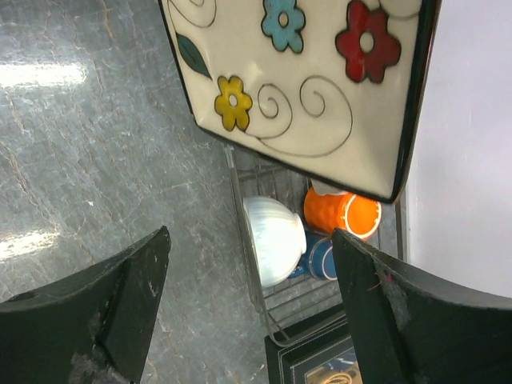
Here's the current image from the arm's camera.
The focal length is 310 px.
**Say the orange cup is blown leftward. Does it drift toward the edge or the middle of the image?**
the middle

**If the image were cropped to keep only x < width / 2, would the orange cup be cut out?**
yes

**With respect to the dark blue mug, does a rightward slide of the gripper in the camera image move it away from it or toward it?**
toward it

